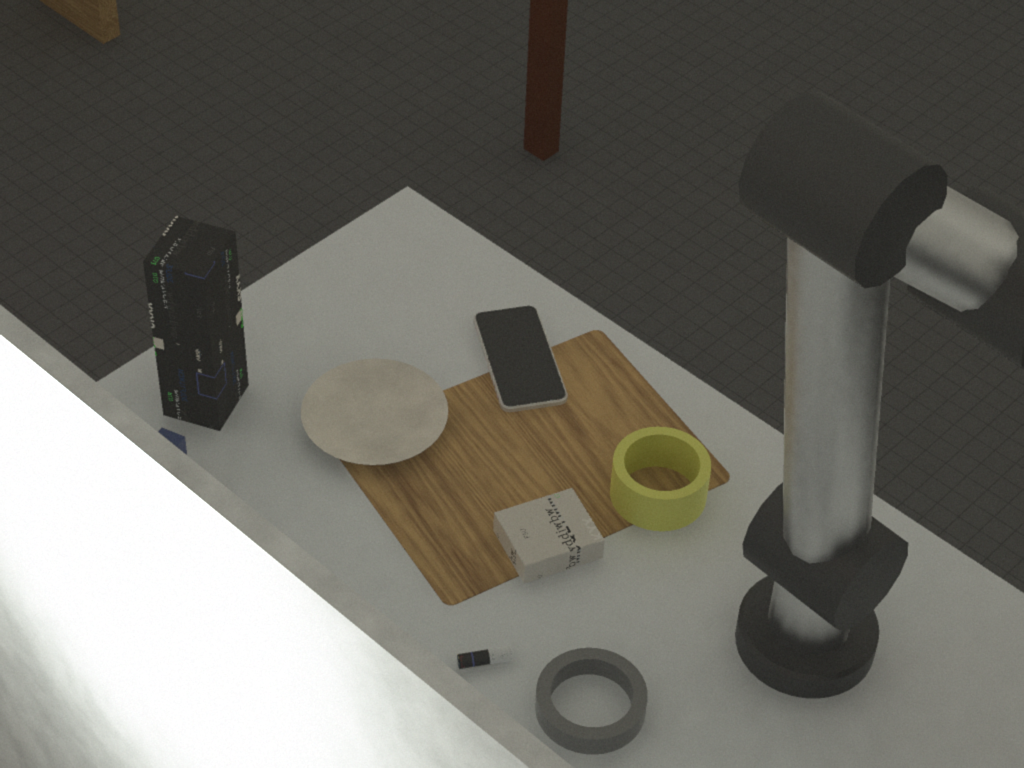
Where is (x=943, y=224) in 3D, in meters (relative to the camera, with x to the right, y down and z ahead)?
(0.309, -0.114, 1.457)

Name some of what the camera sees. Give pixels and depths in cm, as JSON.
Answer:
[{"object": "battery", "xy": [484, 657], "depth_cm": 188.6}, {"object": "phone", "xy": [519, 359], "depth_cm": 216.6}]

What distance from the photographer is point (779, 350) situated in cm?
323.2

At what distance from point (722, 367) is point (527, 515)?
4.150 feet

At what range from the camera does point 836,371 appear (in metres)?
1.56

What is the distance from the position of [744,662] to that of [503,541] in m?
0.26

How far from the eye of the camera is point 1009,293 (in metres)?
1.50

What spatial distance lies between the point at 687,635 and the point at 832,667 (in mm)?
144

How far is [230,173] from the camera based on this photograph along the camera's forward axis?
3.50 m

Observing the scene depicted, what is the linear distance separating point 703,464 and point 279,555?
70.9 cm

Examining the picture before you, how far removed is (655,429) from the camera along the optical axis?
2.05 m

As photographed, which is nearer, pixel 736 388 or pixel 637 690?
pixel 637 690

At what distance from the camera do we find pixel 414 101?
3653 millimetres

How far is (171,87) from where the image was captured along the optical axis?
3659 mm

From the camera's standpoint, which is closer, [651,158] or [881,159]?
[881,159]

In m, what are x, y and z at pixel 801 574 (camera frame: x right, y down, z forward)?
(0.255, 0.168, 1.788)

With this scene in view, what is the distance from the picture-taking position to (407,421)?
210.3 cm

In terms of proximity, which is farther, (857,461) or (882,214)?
(857,461)
